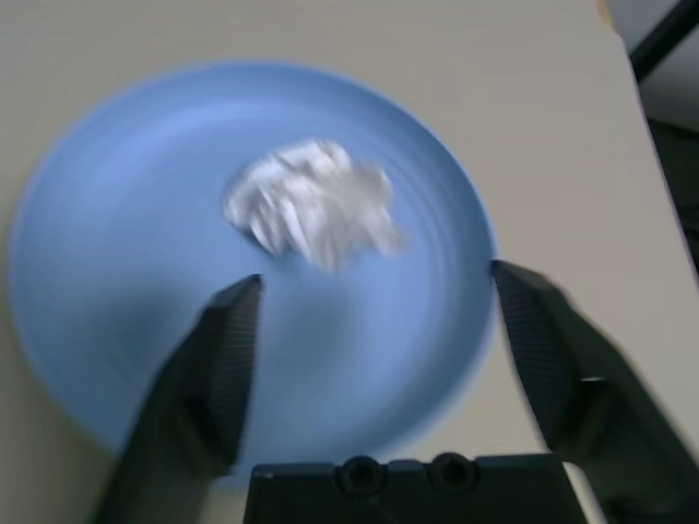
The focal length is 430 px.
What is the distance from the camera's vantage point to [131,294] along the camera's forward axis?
6.80 inches

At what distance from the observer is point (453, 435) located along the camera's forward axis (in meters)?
0.182

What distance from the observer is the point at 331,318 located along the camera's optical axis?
0.189 metres

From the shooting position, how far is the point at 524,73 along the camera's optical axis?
319 millimetres

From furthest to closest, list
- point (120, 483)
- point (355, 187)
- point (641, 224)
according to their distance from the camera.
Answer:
point (641, 224)
point (355, 187)
point (120, 483)

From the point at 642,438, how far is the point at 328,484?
0.170 ft

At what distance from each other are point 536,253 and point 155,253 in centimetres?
19.7

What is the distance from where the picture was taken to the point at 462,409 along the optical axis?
188 mm

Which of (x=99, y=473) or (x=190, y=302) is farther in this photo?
(x=190, y=302)

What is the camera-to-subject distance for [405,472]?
0.198 feet

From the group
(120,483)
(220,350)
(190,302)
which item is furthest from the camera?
(190,302)

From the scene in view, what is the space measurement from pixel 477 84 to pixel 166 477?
0.995ft

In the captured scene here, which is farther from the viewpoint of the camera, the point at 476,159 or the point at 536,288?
the point at 476,159

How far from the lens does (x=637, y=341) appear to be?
0.746 feet

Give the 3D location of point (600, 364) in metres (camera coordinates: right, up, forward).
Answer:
(0.048, -0.020, 0.080)

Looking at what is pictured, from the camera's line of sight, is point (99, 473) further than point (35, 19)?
No

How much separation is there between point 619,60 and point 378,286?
32.7cm

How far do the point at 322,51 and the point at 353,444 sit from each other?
0.778ft

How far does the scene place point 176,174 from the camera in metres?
0.200

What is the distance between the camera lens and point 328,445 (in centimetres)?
15.7

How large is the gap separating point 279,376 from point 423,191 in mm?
119

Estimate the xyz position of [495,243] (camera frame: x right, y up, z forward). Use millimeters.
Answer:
(71, 8, 201)

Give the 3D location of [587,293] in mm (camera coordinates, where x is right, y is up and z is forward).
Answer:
(134, -18, 235)
